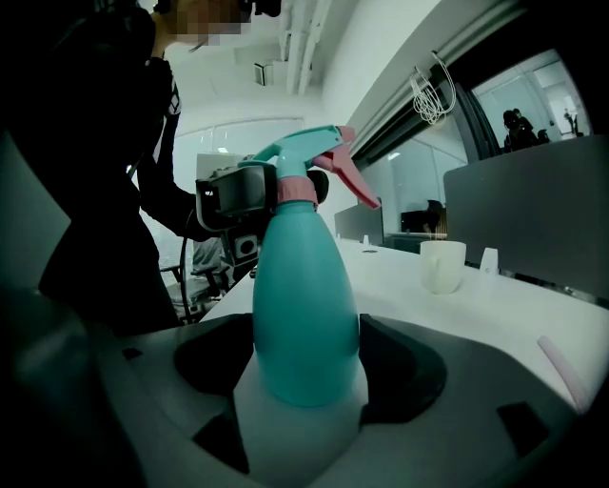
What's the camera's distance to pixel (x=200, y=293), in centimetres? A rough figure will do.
98 centimetres

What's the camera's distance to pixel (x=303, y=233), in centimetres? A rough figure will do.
7 centimetres

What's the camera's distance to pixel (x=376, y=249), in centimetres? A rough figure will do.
64 centimetres

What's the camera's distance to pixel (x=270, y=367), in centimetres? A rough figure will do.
6 centimetres

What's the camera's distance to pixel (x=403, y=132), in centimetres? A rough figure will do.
94 centimetres

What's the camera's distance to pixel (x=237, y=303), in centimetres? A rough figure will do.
23 centimetres

